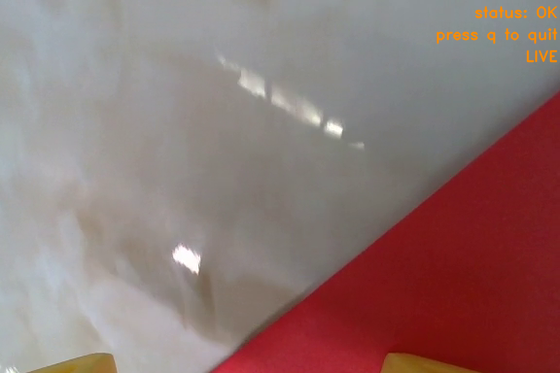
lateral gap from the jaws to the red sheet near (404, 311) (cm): right 3
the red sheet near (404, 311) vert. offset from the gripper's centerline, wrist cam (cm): up 2
